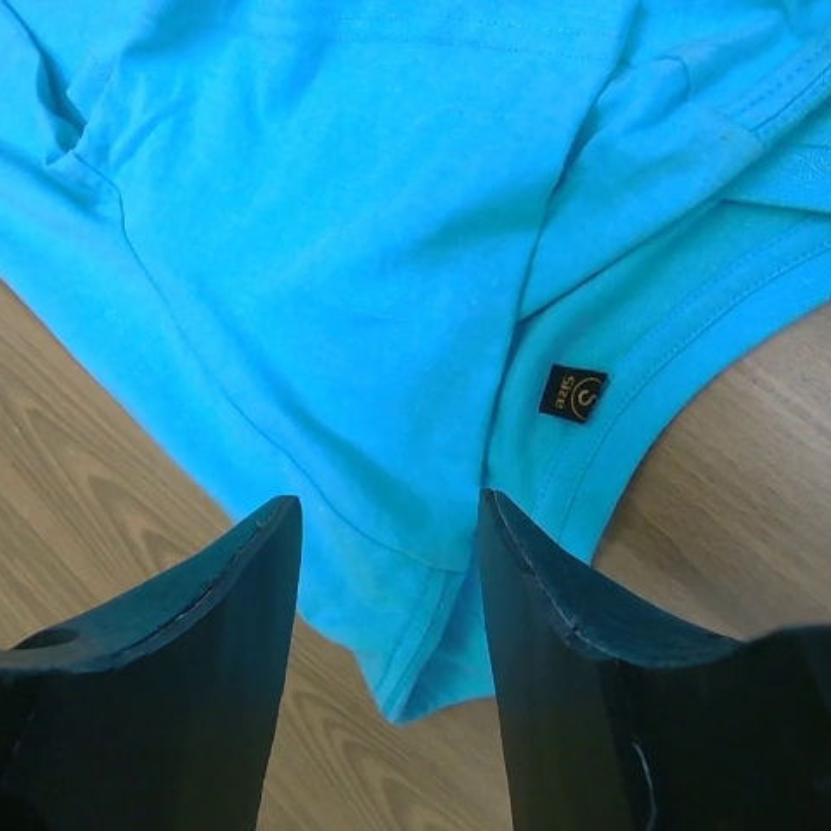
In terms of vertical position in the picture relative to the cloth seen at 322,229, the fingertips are further down.
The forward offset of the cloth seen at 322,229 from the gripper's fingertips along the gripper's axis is 11.5 centimeters.
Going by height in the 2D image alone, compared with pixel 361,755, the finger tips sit higher.
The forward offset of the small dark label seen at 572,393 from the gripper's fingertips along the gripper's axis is 5.7 centimeters.
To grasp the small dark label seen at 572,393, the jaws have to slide right.
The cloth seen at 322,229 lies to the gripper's left.
